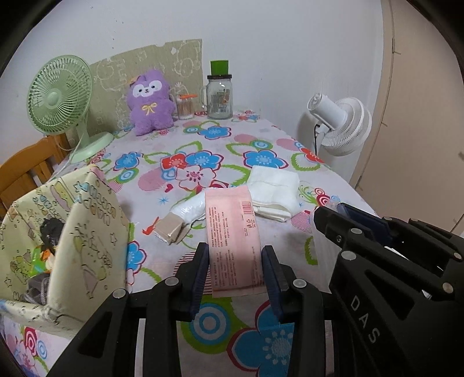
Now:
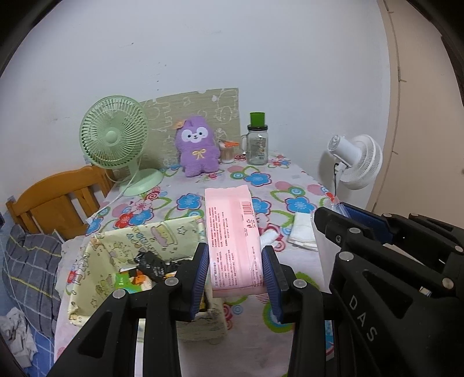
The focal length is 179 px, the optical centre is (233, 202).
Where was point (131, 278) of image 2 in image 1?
[41, 254]
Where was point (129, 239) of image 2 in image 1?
[36, 205]
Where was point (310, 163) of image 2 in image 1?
[287, 125]
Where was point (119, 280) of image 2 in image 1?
[33, 256]
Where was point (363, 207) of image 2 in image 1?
[347, 180]
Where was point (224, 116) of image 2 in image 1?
[185, 69]
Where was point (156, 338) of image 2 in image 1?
on the gripper
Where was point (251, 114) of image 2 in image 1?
[212, 62]
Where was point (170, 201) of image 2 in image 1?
[110, 162]
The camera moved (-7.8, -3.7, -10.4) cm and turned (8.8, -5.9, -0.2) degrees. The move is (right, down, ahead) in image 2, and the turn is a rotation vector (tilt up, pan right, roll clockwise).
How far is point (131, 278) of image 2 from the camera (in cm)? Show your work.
In image 1: (41, 254)
Lens distortion: too large to triangulate
Estimated depth ≈ 24.0 cm
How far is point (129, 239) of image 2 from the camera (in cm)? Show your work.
In image 1: (36, 205)
Lens distortion: too large to triangulate
Estimated depth ≈ 24.9 cm
